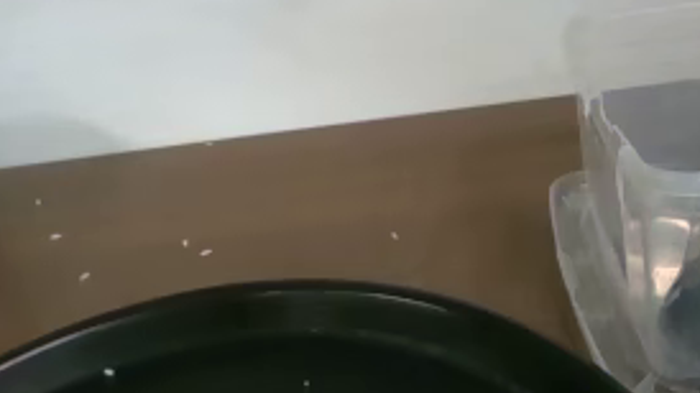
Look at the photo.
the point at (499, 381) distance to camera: 34.4 cm.
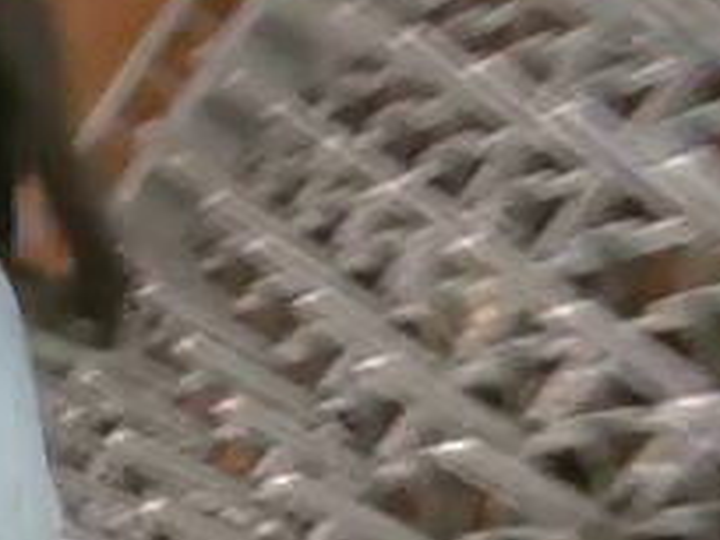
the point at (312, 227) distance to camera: 60.7 cm.
